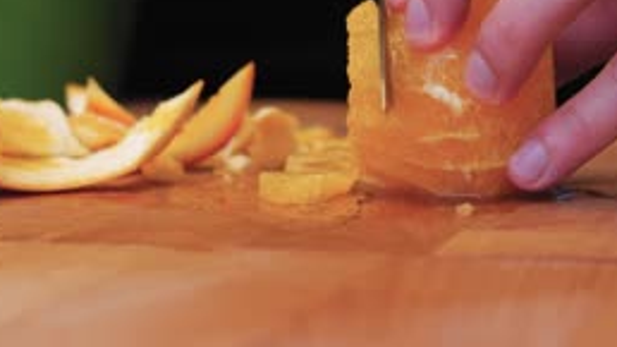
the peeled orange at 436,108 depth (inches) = 29
